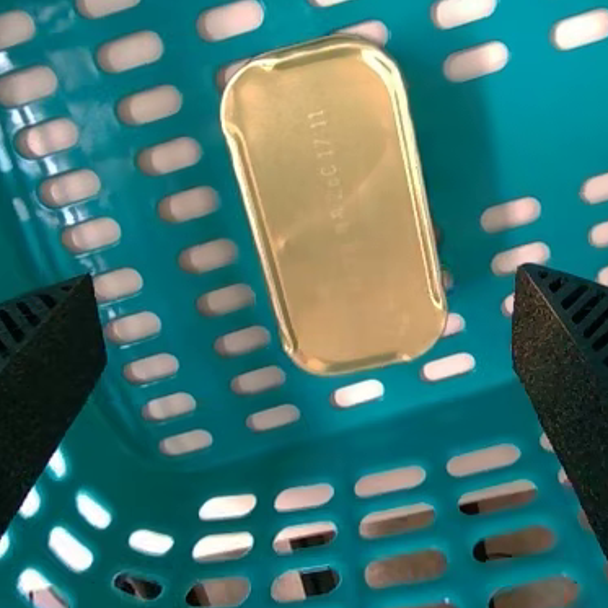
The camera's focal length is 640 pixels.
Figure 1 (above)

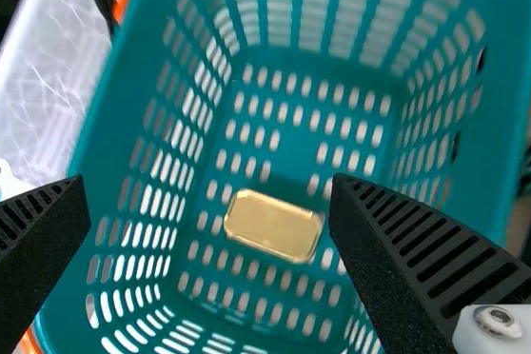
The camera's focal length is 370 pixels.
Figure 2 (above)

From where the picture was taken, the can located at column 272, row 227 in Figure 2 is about 360 mm away.
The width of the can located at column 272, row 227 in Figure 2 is 52 mm.
